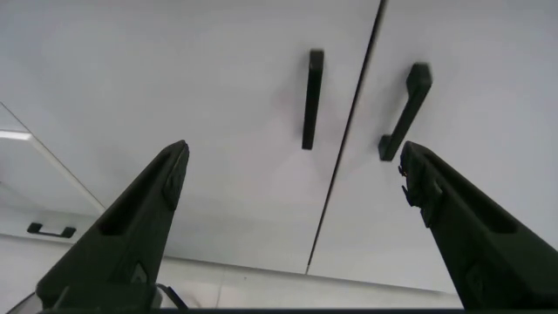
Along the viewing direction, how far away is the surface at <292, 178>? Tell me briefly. 0.346 metres from the camera.
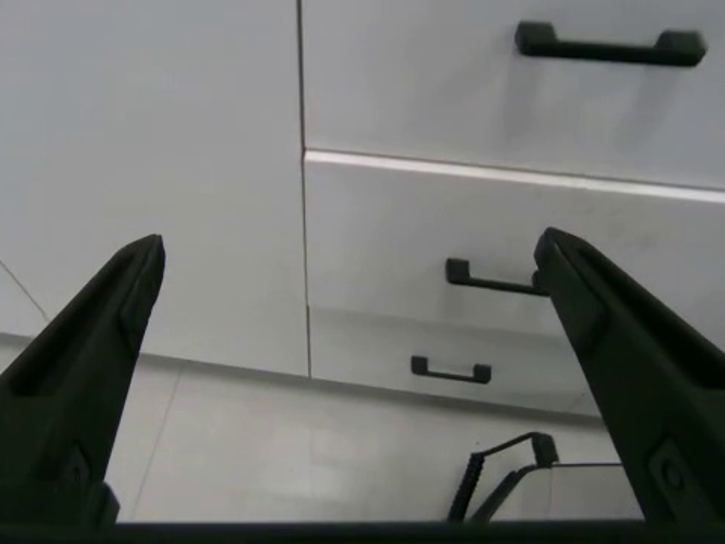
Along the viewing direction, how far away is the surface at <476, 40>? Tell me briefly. 0.313 metres from the camera.
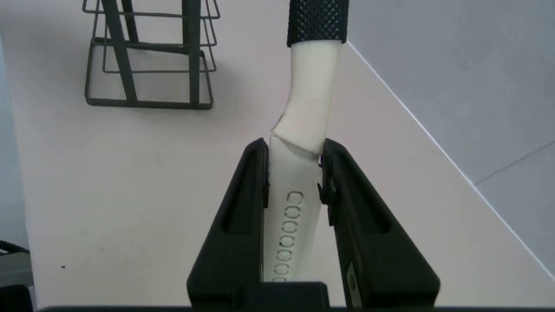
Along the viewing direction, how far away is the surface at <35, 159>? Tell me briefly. 0.267 metres from the camera.
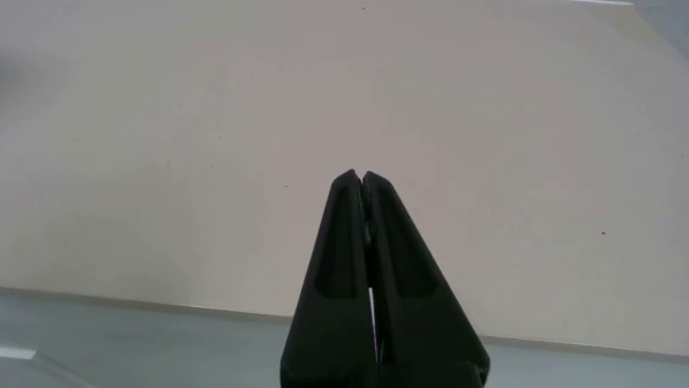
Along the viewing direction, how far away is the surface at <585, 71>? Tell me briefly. 0.444 metres from the camera.
